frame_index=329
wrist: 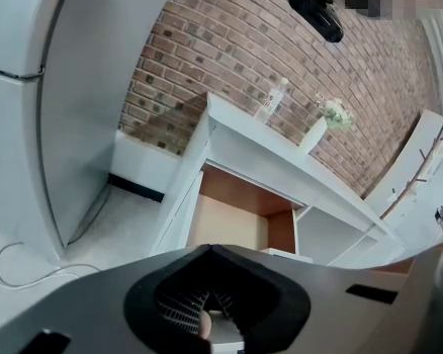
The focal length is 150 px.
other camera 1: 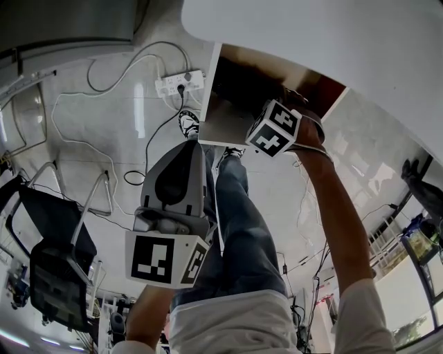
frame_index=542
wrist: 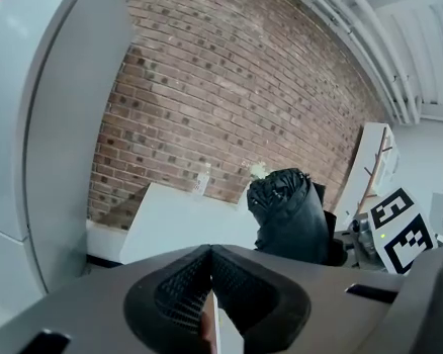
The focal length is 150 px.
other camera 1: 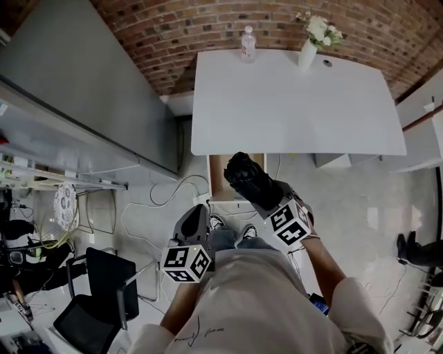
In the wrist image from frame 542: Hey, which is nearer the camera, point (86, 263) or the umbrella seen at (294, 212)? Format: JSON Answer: {"answer": "umbrella seen at (294, 212)"}
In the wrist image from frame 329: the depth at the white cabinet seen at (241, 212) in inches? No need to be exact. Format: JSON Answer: {"answer_in": 17}
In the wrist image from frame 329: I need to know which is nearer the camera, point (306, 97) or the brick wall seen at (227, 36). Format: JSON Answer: {"answer": "brick wall seen at (227, 36)"}
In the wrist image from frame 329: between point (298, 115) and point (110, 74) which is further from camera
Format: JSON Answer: {"answer": "point (298, 115)"}
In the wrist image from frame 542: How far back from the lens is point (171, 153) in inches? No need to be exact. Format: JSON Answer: {"answer_in": 33}
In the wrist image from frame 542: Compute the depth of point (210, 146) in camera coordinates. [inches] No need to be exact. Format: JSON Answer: {"answer_in": 35}
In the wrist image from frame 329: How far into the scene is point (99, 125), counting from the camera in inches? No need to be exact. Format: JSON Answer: {"answer_in": 17}
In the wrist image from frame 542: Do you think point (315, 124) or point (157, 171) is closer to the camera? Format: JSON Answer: {"answer": "point (157, 171)"}
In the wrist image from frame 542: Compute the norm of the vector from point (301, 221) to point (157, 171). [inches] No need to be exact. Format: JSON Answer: {"answer_in": 32}
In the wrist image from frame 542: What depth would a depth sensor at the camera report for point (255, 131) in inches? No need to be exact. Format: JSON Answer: {"answer_in": 37}
